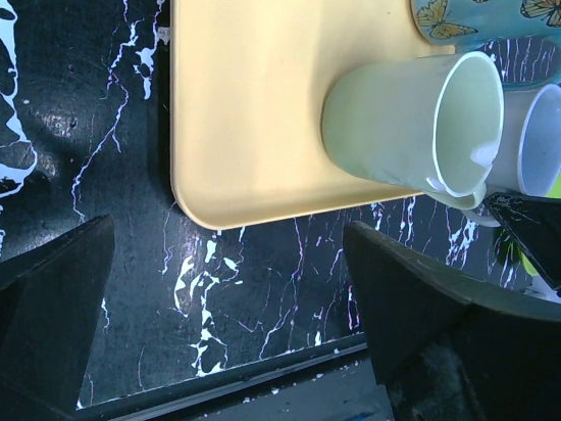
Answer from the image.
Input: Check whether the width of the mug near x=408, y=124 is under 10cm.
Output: yes
